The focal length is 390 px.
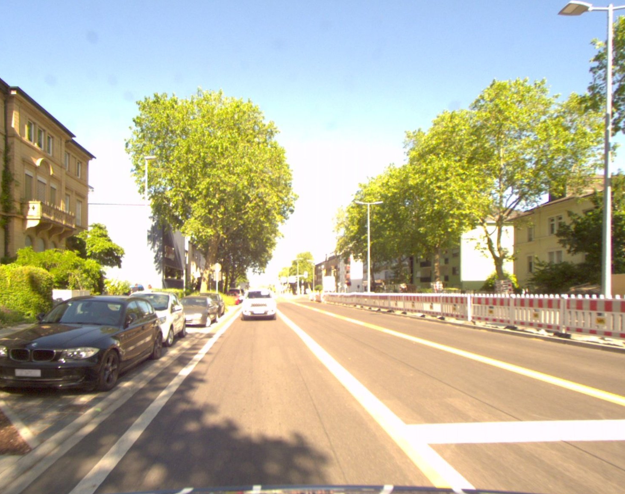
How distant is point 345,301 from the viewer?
3597 cm

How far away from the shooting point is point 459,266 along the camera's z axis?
66267 millimetres

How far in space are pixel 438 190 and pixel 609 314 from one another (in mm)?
24269

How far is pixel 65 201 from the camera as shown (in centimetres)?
2459

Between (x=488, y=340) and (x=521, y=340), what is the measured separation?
0.83 m

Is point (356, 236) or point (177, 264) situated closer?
point (177, 264)

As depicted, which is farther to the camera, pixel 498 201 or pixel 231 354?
pixel 498 201

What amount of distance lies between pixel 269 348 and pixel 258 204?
31.1 m

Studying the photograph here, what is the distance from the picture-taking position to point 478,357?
9.32 metres

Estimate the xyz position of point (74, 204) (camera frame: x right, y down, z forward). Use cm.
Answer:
(-1762, -321, 2690)

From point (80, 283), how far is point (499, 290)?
1330 inches

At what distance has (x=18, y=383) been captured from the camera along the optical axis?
4.40m

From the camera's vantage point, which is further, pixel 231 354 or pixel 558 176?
pixel 558 176

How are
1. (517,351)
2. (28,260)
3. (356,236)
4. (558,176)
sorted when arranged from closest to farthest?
(517,351) → (28,260) → (558,176) → (356,236)

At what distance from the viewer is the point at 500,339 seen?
12363 mm

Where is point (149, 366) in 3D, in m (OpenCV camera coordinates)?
(-3.50, 2.51, 7.64)

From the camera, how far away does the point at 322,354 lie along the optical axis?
9781 millimetres

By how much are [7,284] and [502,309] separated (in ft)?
60.0

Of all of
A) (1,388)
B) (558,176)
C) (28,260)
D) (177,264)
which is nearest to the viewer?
(1,388)

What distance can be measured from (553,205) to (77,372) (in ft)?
154

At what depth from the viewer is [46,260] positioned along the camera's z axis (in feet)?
61.5

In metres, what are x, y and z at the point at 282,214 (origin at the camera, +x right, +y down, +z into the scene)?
(-3.33, -3.11, 39.02)

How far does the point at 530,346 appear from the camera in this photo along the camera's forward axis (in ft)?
35.8
